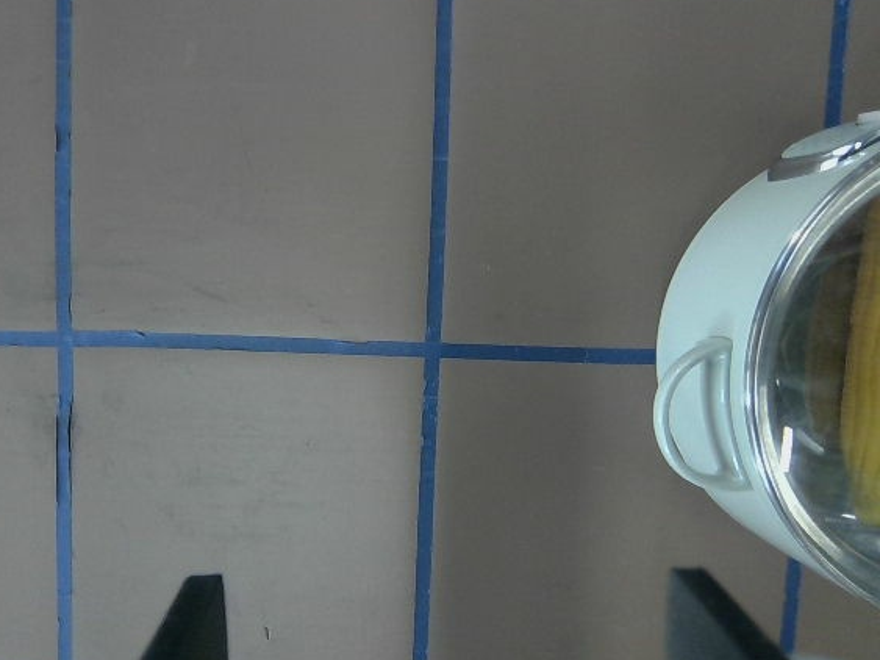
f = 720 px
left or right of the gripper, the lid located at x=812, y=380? right
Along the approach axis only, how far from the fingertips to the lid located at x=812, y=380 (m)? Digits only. 0.249
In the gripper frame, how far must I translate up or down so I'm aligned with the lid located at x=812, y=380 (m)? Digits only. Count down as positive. -0.002
